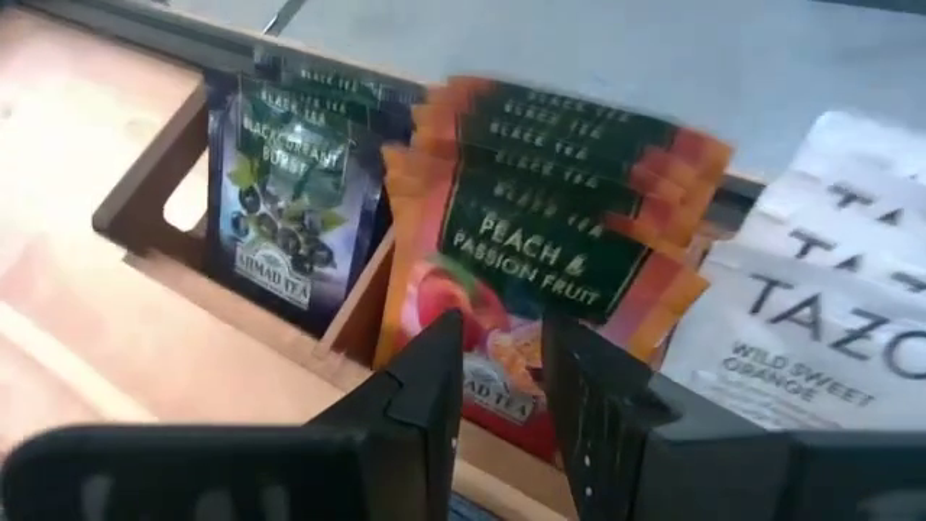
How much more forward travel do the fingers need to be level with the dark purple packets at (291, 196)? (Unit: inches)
2.1 in.

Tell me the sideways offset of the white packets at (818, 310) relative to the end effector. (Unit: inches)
2.3 in right.

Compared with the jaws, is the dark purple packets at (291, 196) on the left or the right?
Left.

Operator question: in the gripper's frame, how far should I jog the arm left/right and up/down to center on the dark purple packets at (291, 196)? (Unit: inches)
2.6 in left, 0.9 in up.

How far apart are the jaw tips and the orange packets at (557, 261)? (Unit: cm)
2.2 cm.

